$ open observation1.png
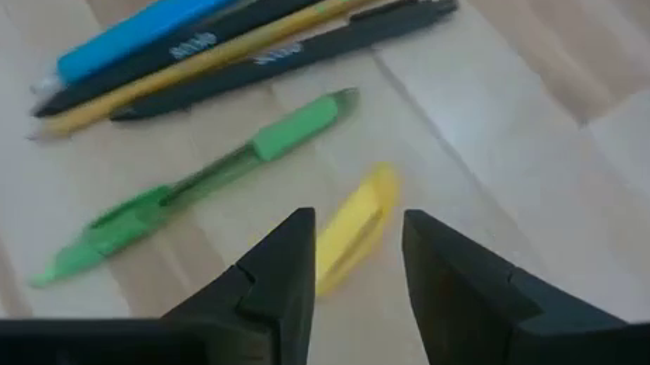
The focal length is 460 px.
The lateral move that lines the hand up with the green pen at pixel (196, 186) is 5.6 centimetres left.
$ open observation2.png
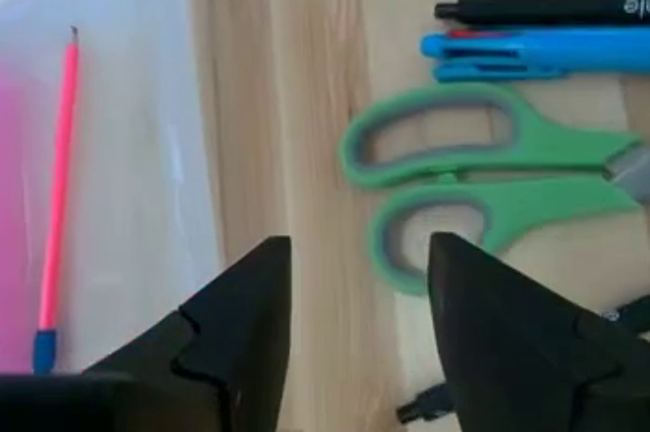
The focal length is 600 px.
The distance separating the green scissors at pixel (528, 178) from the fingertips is 11.3 centimetres.
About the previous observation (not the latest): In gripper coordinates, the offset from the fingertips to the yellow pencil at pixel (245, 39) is 3.9 centimetres left, 3.2 centimetres up and 9.5 centimetres forward.
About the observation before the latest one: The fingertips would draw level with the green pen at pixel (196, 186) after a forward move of 6.1 centimetres.
